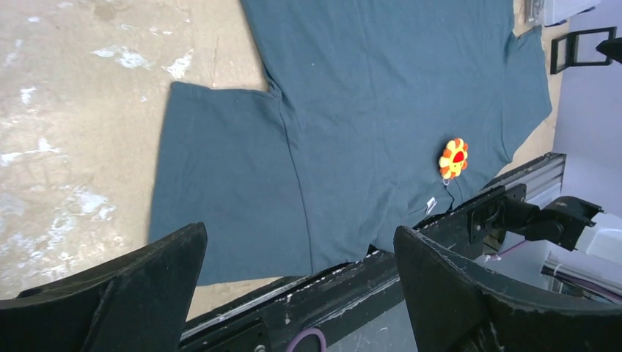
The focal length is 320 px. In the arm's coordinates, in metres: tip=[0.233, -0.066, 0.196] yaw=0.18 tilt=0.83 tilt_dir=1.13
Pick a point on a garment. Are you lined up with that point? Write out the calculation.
Garment: pixel (298, 164)
Going straight down, the gripper lands at: (202, 170)
Error right in the picture: about 0.105 m
Error up in the picture: about -0.002 m
Picture right, in the arm's axes = (cos(yaw), sin(yaw)) = (cos(0.18), sin(0.18)) = (0.984, 0.179)
Picture up, in the arm's axes = (-sin(yaw), cos(yaw)) = (-0.179, 0.984)
Move = error right * picture right + error up * picture up = 0.105 * (0.984, 0.179) + (-0.002) * (-0.179, 0.984) = (0.104, 0.017) m
Target = tip + move = (0.233, -0.066) + (0.104, 0.017) = (0.337, -0.049) m
Length of the move = sqrt(0.104^2 + 0.017^2) = 0.105 m
Lined up (within 0.02 m)? 0.105 >= 0.02, so no
